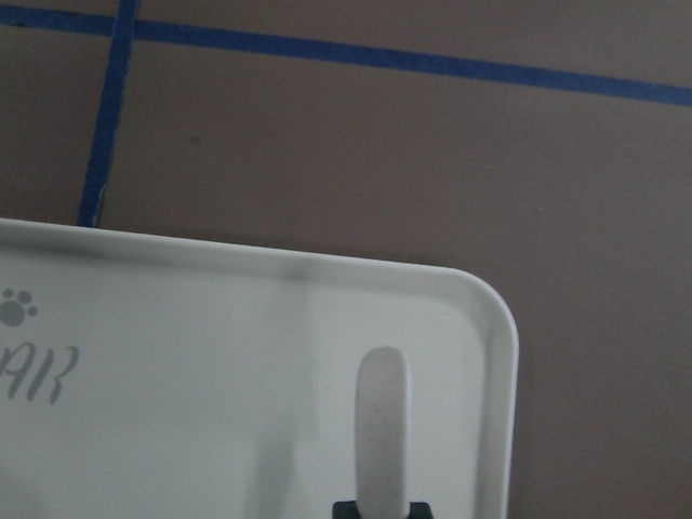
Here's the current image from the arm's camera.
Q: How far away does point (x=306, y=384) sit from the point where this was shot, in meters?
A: 0.220 meters
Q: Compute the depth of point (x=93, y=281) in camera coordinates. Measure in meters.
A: 0.220 meters
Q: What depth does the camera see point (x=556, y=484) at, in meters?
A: 0.226 meters
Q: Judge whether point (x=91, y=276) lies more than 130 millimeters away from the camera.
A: yes
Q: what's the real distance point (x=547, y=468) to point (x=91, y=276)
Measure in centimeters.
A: 22.0 centimeters
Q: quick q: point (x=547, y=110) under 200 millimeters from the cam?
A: no
